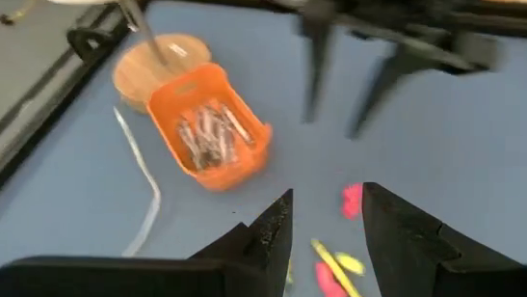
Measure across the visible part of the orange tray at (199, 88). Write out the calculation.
True size ≈ 15.3 cm
Opposite edges: (181, 76), (245, 178)
Size in pixels = √((245 − 181)² + (178 − 76)²) = 120 px
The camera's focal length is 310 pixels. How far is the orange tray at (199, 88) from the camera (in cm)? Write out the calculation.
Distance from the camera = focal length × true size / size in pixels = 310 × 15.3 / 120 = 39.5 cm
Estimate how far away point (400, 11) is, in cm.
21.4
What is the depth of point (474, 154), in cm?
38.0
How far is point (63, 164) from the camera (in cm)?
39.5
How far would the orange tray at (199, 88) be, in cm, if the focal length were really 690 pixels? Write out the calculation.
Distance from the camera = focal length × true size / size in pixels = 690 × 15.3 / 120 = 88.0 cm
